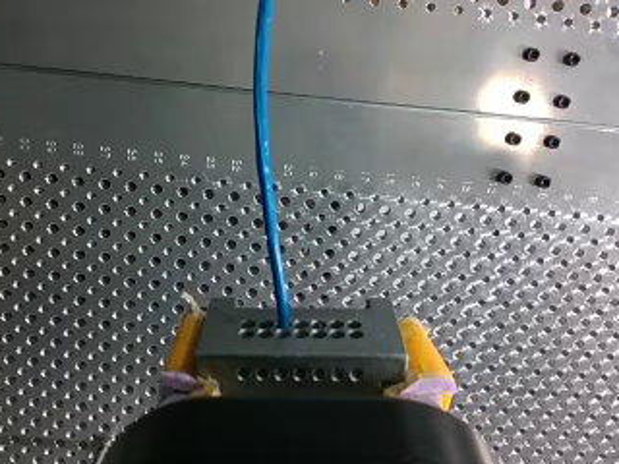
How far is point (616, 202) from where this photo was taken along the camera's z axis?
465 millimetres

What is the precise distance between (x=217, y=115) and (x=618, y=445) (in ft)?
1.501

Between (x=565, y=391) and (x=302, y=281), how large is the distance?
253mm

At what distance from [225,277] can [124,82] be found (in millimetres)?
168

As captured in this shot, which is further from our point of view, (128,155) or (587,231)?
(587,231)

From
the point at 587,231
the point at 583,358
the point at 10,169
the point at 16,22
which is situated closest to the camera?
the point at 16,22

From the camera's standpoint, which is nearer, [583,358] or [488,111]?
[488,111]

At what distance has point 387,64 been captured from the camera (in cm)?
43.0

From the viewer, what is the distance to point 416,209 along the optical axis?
1.515ft

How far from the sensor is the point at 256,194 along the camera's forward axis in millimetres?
454

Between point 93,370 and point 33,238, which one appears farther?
point 93,370

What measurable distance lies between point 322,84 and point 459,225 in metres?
0.155

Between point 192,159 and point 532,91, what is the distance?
0.849 feet

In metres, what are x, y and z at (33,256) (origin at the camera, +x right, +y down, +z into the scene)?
(-0.221, 0.019, 0.463)

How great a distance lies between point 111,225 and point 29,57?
13.4 centimetres

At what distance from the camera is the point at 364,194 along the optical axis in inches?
18.00

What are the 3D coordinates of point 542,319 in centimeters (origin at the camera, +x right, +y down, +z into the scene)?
(19.6, 7.4, 49.4)

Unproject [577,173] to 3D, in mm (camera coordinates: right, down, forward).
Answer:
(206, -45, 457)

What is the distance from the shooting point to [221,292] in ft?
1.567

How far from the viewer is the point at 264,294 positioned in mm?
478

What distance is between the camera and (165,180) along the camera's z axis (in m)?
0.449

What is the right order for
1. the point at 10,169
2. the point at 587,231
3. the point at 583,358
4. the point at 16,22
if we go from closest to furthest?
the point at 16,22 < the point at 10,169 < the point at 587,231 < the point at 583,358

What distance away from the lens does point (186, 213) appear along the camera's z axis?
1.501 feet
